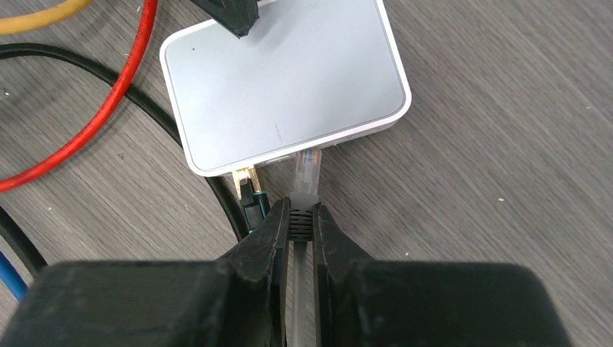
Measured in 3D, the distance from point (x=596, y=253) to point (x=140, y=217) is ten inches.
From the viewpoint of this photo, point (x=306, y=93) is five inches away.
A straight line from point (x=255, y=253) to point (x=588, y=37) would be eight inches long.
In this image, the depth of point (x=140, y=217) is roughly seven inches.
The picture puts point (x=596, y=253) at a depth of seven inches.
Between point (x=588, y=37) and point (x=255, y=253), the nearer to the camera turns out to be point (x=255, y=253).
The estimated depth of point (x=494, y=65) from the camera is six inches.
